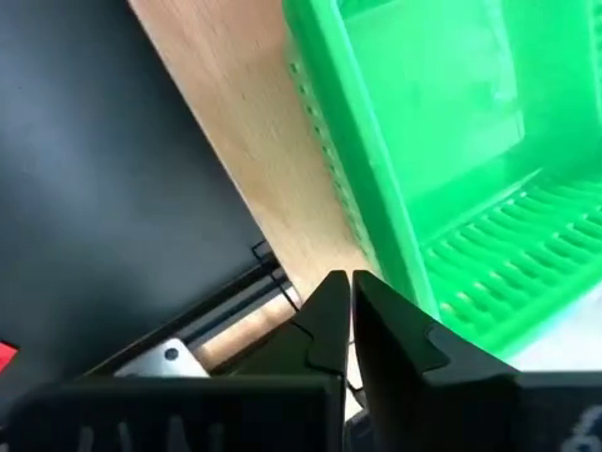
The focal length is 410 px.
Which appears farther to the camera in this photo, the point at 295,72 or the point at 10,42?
the point at 10,42

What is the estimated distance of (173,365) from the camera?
29.1cm

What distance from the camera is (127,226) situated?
278 mm

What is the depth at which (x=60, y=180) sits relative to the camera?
260 mm

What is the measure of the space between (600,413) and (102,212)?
0.937 ft

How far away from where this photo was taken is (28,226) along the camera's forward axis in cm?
26.1

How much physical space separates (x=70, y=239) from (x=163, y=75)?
122mm

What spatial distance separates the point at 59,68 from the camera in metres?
0.245

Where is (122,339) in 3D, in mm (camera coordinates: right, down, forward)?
(-127, 81, 295)

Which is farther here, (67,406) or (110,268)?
(110,268)

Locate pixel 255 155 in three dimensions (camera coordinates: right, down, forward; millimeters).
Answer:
(-16, -26, 149)

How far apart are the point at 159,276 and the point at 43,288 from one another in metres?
0.072

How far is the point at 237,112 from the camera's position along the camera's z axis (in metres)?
0.143

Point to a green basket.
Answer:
(511, 165)

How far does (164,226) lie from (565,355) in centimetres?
44.8

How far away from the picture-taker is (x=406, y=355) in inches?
2.47

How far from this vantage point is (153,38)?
13.1 cm
